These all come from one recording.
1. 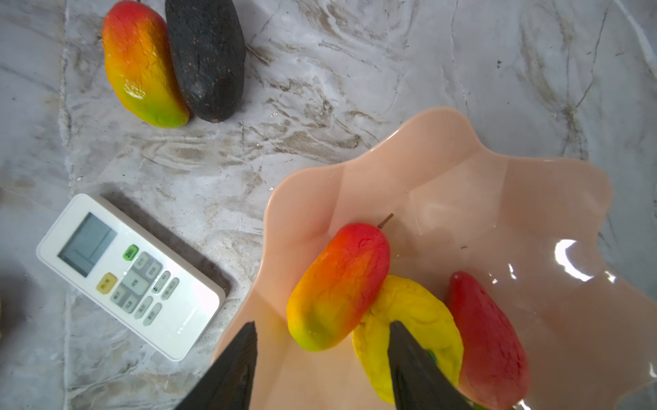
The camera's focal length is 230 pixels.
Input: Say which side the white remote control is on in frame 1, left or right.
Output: left
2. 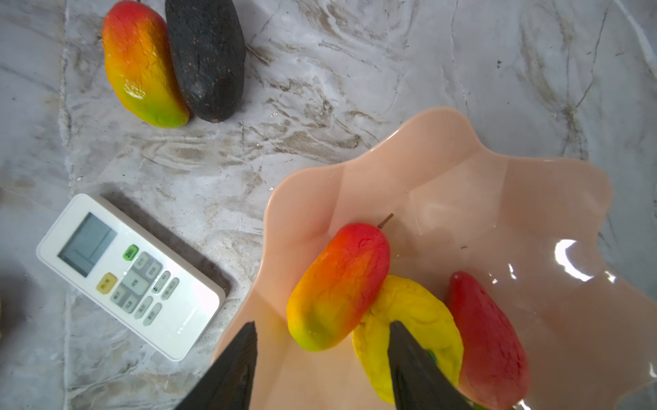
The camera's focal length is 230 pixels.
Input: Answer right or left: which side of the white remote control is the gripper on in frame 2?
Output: right
